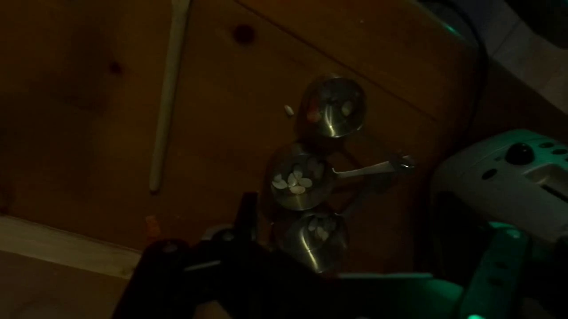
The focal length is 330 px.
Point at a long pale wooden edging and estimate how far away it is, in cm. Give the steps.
Position in the image: (66, 249)
Edge pixels: (63, 265), (71, 232)
Size in pixels = √((71 − 63)² + (265 − 232)²) = 34 px
Real size ≈ 3.7 cm
Distance = focal length × real size / size in pixels = 330 × 3.7 / 34 = 35.9 cm
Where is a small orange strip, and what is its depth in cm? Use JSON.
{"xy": [152, 227], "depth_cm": 38.0}
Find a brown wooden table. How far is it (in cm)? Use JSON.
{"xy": [217, 133], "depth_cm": 34.2}
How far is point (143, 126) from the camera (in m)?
0.33
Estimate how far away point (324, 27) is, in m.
0.31
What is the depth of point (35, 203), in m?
0.35
